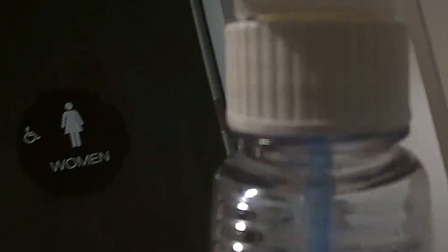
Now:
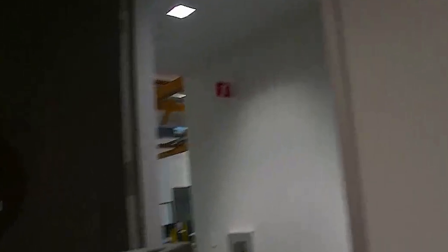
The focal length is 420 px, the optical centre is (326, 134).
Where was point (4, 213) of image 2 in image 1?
[113, 160]
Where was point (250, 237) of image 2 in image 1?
hidden
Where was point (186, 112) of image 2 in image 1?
hidden
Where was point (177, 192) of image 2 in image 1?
hidden
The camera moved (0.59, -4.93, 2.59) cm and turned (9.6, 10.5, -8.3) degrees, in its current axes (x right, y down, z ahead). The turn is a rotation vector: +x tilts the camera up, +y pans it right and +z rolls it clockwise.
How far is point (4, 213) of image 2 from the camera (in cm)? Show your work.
In image 1: (113, 160)
Lens distortion: too large to triangulate
Estimated depth ≈ 99.3 cm
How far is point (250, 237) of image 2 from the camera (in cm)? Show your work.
In image 1: hidden, so can't triangulate
Estimated depth ≈ 311.9 cm
